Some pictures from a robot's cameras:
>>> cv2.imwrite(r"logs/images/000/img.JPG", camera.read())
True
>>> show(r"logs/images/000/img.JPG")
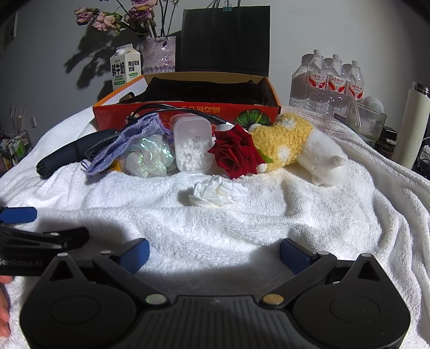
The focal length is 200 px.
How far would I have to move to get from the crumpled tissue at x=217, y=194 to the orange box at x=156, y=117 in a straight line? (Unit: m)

0.092 m

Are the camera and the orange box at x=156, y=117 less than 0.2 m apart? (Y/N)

Y

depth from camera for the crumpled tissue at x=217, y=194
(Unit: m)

0.169 m

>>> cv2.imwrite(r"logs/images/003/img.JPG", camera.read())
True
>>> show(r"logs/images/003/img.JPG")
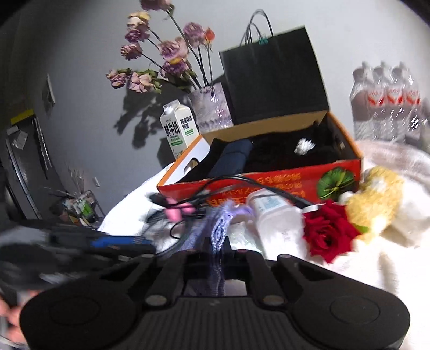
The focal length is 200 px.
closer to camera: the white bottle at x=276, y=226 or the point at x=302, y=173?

the white bottle at x=276, y=226

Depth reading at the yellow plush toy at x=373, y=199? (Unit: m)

0.157 m

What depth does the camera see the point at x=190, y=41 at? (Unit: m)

0.391 m

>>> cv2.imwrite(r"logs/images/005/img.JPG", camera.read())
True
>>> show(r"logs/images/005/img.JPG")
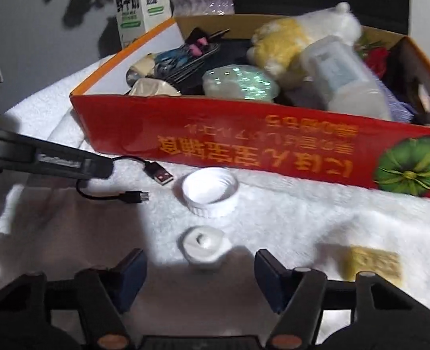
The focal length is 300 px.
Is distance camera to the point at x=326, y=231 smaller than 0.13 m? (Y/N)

N

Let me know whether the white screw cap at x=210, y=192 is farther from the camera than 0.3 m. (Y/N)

N

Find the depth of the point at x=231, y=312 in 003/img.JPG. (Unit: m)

0.051 m

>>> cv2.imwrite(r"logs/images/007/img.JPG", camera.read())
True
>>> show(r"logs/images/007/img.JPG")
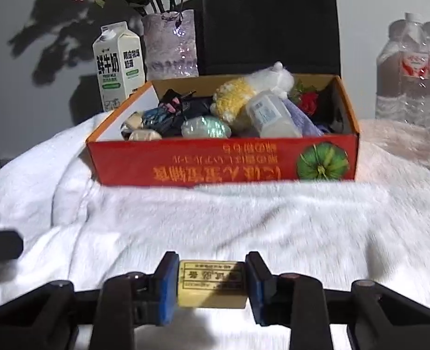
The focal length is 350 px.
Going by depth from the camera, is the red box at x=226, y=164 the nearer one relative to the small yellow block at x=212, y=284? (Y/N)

N

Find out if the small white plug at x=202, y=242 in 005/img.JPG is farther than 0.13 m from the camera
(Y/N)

Y

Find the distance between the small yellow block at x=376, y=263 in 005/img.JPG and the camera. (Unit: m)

0.140 m

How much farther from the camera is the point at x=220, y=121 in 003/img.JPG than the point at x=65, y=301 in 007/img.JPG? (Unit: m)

0.466 m

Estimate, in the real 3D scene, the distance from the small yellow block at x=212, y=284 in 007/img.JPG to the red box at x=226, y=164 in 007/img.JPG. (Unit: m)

0.264 m

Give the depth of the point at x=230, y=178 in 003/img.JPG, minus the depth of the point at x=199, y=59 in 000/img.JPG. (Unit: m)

-0.187 m

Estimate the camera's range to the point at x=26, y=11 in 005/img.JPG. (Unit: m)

0.802 m

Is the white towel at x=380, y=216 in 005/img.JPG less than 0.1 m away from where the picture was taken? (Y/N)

N

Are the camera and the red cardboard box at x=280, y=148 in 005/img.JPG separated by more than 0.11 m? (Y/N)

Y

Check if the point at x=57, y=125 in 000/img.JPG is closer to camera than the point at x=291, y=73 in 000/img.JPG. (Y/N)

Y

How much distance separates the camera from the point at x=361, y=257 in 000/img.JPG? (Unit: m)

0.073 m

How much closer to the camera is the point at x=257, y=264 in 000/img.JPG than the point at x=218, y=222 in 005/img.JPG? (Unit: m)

0.066 m

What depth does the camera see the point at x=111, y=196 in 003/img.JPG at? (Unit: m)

1.378 m

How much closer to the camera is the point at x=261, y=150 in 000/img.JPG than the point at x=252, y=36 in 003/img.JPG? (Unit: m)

0.233 m

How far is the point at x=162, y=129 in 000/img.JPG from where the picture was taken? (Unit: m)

0.202 m

